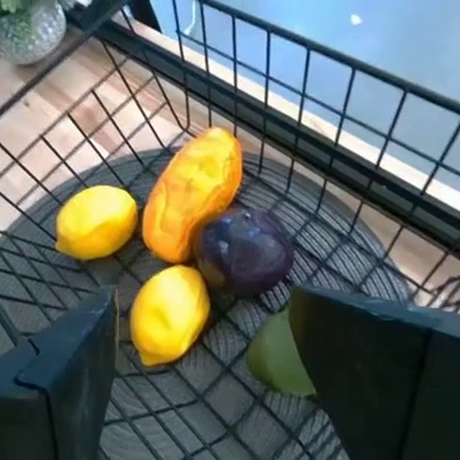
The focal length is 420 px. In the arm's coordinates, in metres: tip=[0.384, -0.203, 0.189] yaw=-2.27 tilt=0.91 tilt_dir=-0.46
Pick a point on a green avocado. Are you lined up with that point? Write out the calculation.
Green avocado: pixel (275, 362)
Going straight down, the gripper lands at: (271, 399)
Offset right in the picture: about 0.008 m
Offset up in the picture: about 0.014 m
Picture right, in the arm's axes = (cos(yaw), sin(yaw)) = (cos(-2.27), sin(-2.27)) = (-0.644, -0.765)
Picture up, in the arm's axes = (-sin(yaw), cos(yaw)) = (0.765, -0.644)
Move = offset right * picture right + offset up * picture up = 0.008 * (-0.644, -0.765) + 0.014 * (0.765, -0.644) = (0.006, -0.015) m
New position = tip + move = (0.384, -0.203) + (0.006, -0.015) = (0.390, -0.218) m
Distance to move = sqrt(0.006^2 + (-0.015)^2) = 0.016 m
Lined up (within 0.02 m)? 0.016 < 0.02, so yes
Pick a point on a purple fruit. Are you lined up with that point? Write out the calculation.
Purple fruit: pixel (243, 248)
Going straight down, the gripper lands at: (271, 399)
Offset right in the picture: about -0.002 m
Offset up in the picture: about 0.082 m
Picture right, in the arm's axes = (cos(yaw), sin(yaw)) = (cos(-2.27), sin(-2.27)) = (-0.644, -0.765)
Picture up, in the arm's axes = (-sin(yaw), cos(yaw)) = (0.765, -0.644)
Move = offset right * picture right + offset up * picture up = -0.002 * (-0.644, -0.765) + 0.082 * (0.765, -0.644) = (0.064, -0.051) m
New position = tip + move = (0.384, -0.203) + (0.064, -0.051) = (0.448, -0.254) m
Distance to move = sqrt(0.064^2 + (-0.051)^2) = 0.082 m
Lined up (within 0.02 m)? 0.082 >= 0.02, so no
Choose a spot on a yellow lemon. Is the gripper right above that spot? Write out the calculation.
Yellow lemon: pixel (99, 212)
Going straight down, the gripper lands at: (271, 399)
Offset right in the picture: about -0.111 m
Offset up in the picture: about 0.133 m
Picture right, in the arm's axes = (cos(yaw), sin(yaw)) = (cos(-2.27), sin(-2.27)) = (-0.644, -0.765)
Picture up, in the arm's axes = (-sin(yaw), cos(yaw)) = (0.765, -0.644)
Move = offset right * picture right + offset up * picture up = -0.111 * (-0.644, -0.765) + 0.133 * (0.765, -0.644) = (0.173, -0.001) m
New position = tip + move = (0.384, -0.203) + (0.173, -0.001) = (0.557, -0.204) m
Distance to move = sqrt(0.173^2 + (-0.001)^2) = 0.173 m
Lined up (within 0.02 m)? 0.173 >= 0.02, so no
